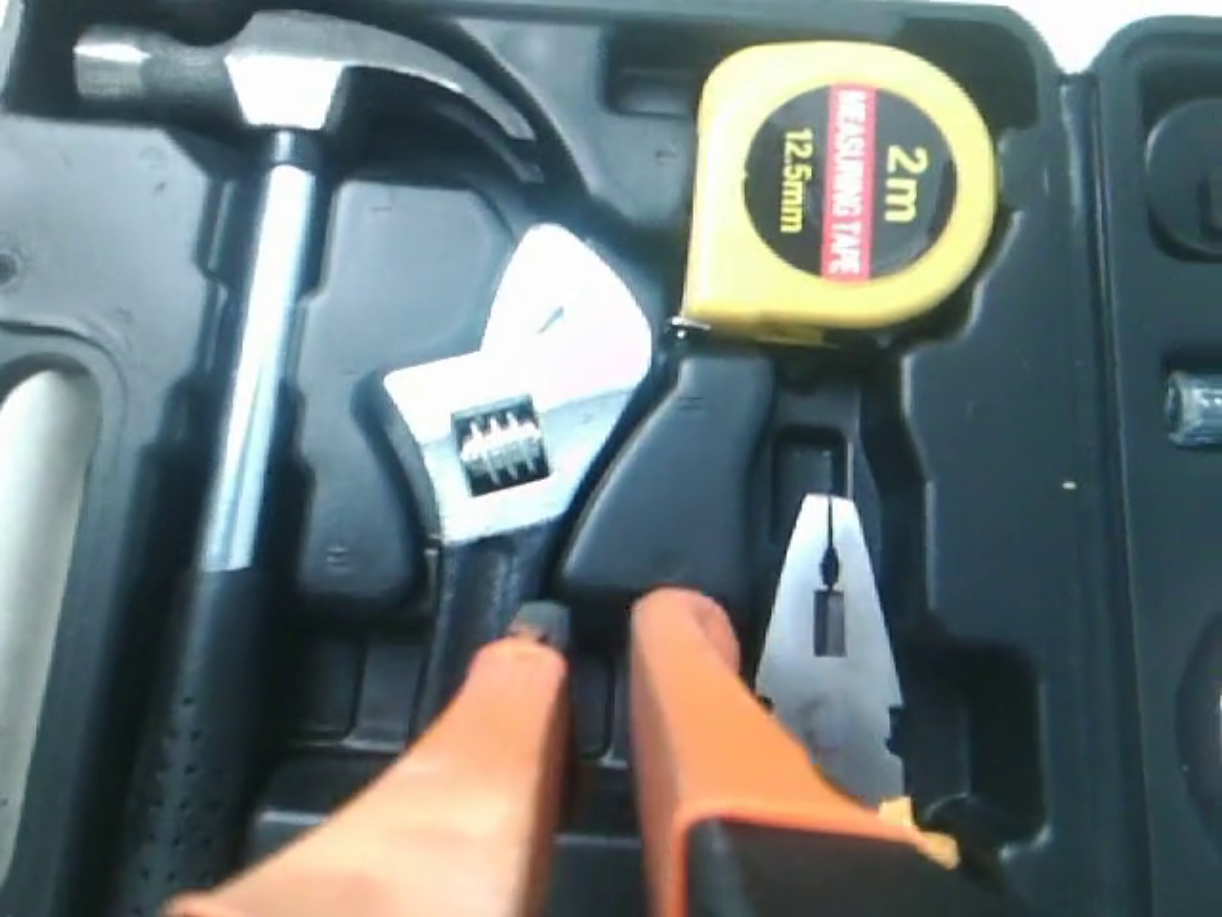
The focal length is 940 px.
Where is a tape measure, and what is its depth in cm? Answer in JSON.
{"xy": [850, 191], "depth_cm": 17.2}
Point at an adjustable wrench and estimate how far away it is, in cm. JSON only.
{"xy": [501, 447], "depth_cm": 16.6}
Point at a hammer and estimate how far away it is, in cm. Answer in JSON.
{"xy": [285, 342], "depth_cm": 16.9}
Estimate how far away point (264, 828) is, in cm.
15.1
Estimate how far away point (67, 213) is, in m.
0.172
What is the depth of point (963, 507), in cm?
16.1
